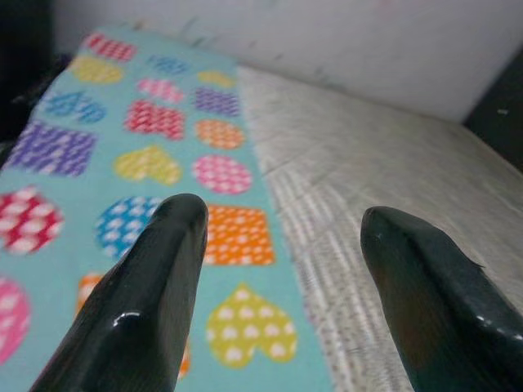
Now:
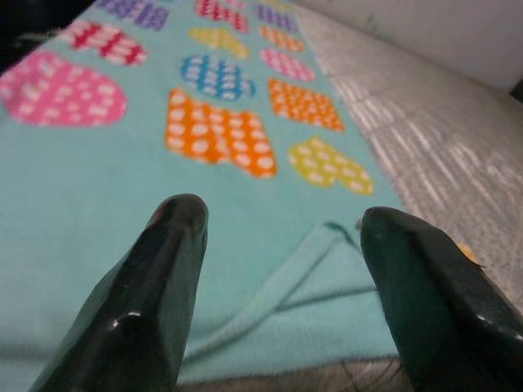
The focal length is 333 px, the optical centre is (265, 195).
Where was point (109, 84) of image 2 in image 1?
[11, 293]
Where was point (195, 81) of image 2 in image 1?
[114, 243]
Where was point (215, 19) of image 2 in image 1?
[146, 131]
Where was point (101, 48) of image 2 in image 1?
[8, 233]
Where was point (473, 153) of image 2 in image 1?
hidden
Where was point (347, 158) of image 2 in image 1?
[273, 306]
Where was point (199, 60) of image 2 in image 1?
[122, 207]
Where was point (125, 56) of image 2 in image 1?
[36, 235]
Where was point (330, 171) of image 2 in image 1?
[251, 336]
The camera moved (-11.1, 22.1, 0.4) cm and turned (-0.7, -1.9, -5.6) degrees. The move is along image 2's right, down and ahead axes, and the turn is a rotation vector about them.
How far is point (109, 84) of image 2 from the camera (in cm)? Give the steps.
Match in image 1: (11, 293)
Lens distortion: small
Without the rotation = (11, 293) rotated by (0.7, 1.9, 5.6) degrees = (21, 262)
Parallax in y = 262 - 84 = 178 px
Pixels from centre = 262 - 195 = 67 px
Depth = (focal length * move down - pixels from centre * move ahead) / parallax = (333 * 22.1 - 67 * 0.4) / 178 = (7359.3 - 26.8) / 178 = 7332.5 / 178 = 41.2 cm
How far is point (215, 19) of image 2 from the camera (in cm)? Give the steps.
Match in image 1: (146, 131)
Lens distortion: small
Without the rotation = (146, 131) rotated by (0.7, 1.9, 5.6) degrees = (165, 117)
Parallax in y = 117 - 19 = 98 px
Pixels from centre = 117 - 195 = -78 px
Depth = (focal length * move down - pixels from centre * move ahead) / parallax = (333 * 22.1 - (-78) * 0.4) / 98 = (7359.3 - (-31.2)) / 98 = 7390.5 / 98 = 75.4 cm
